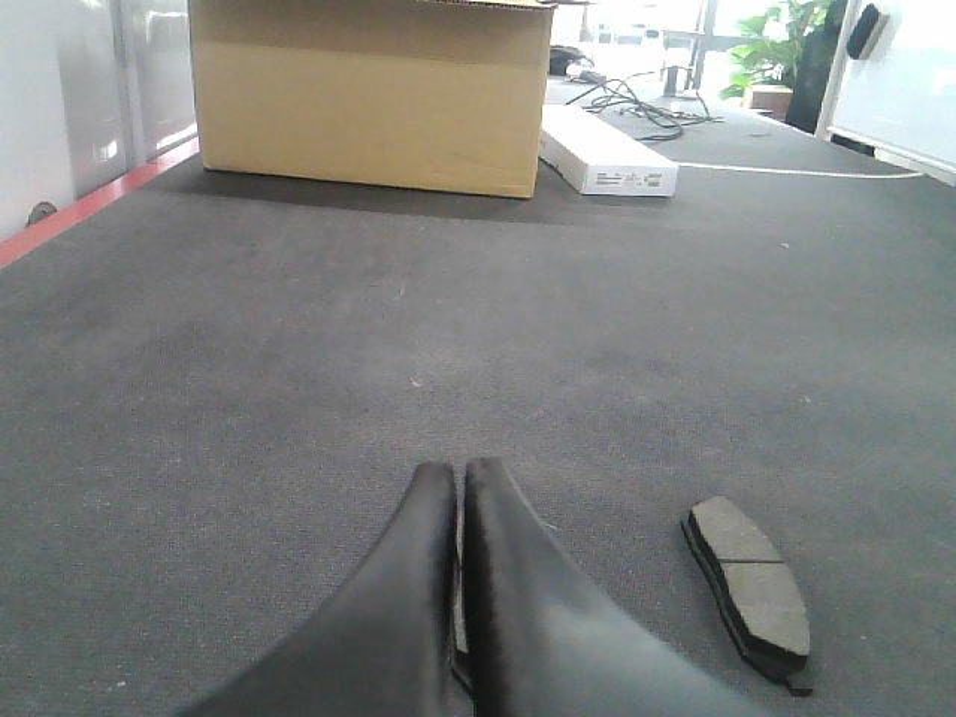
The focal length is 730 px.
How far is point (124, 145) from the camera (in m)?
1.045
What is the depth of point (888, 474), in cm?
44.7
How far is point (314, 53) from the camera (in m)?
0.937
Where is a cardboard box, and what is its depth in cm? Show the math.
Pixel: (399, 93)
Edge pixels: (196, 98), (542, 98)
Size in pixels = 542 - 196 = 346 px
Real size ≈ 45.1 cm
Distance = focal length · real size / size in pixels = 730 · 45.1 / 346 = 95.2 cm
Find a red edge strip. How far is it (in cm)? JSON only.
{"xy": [177, 156], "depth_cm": 111.1}
